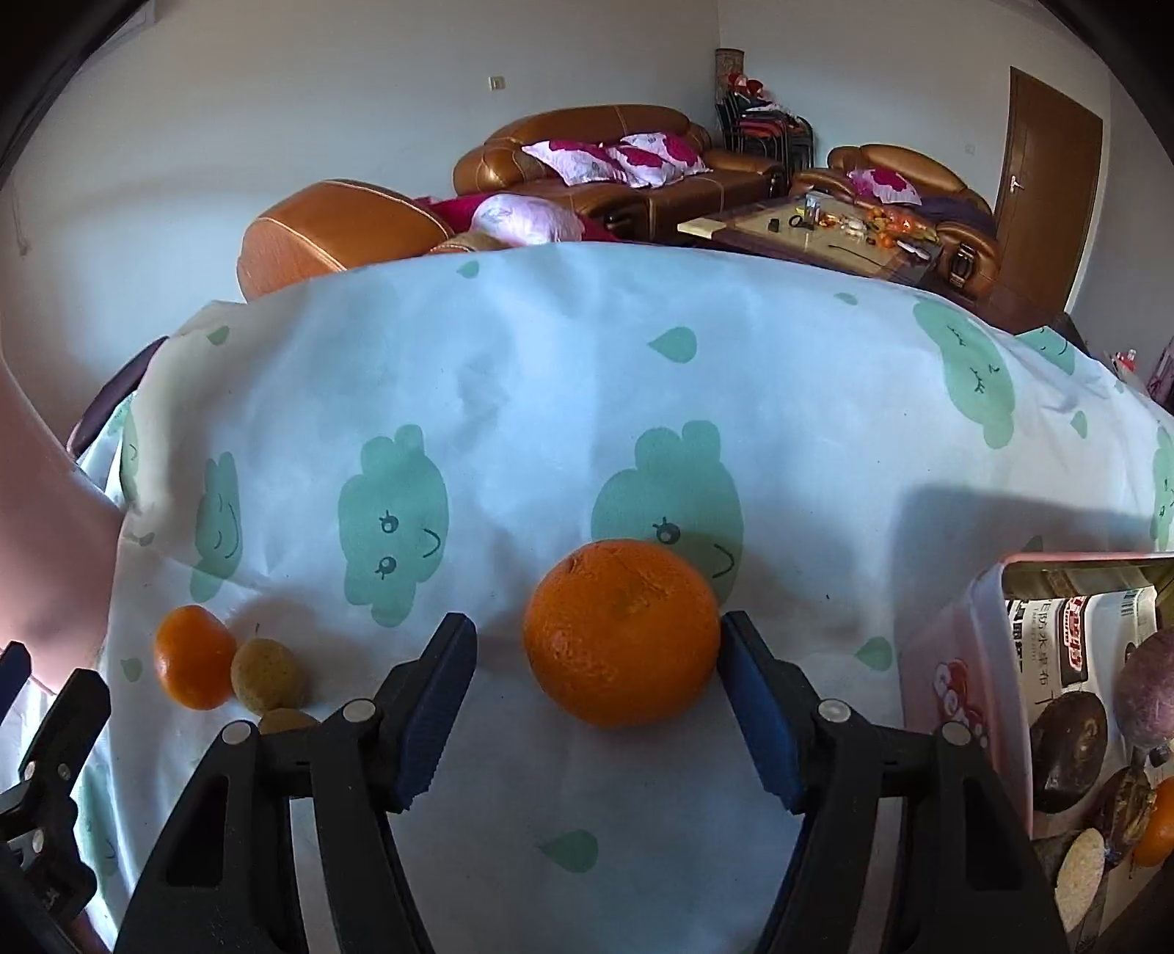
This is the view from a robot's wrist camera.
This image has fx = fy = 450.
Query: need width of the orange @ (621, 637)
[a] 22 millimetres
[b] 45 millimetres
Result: b
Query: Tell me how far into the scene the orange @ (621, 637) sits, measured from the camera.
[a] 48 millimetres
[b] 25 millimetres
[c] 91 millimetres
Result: c
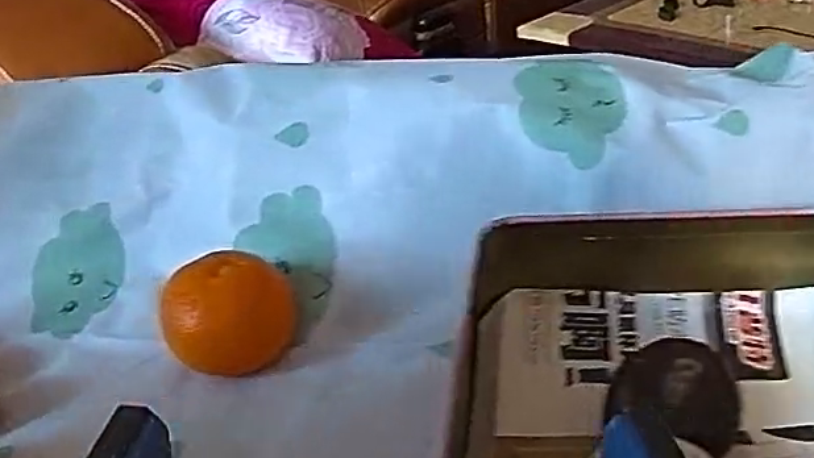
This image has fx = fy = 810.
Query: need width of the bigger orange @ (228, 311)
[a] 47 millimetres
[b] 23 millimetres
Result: a
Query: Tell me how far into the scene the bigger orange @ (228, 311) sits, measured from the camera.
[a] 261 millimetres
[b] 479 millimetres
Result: a
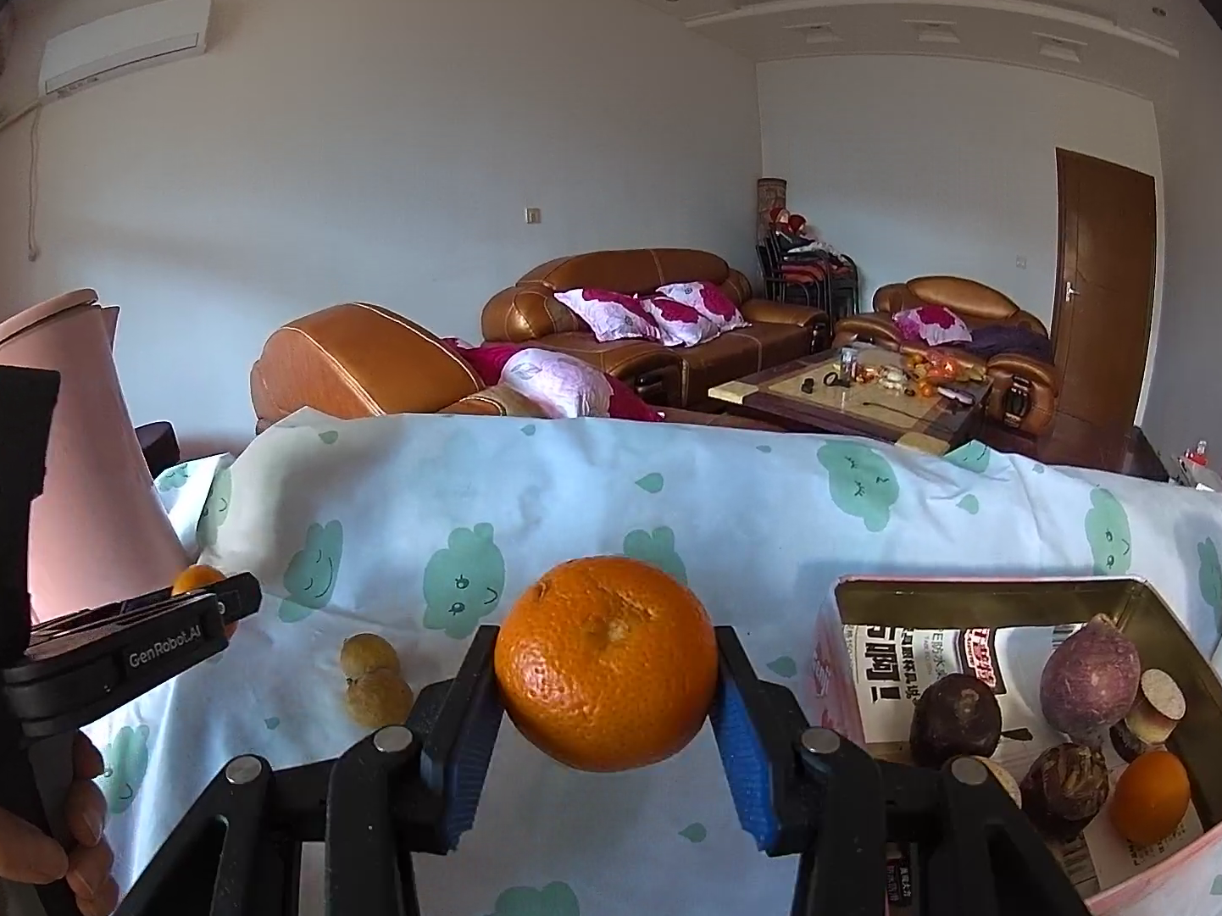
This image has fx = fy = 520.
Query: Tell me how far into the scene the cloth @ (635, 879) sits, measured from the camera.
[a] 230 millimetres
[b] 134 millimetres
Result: b
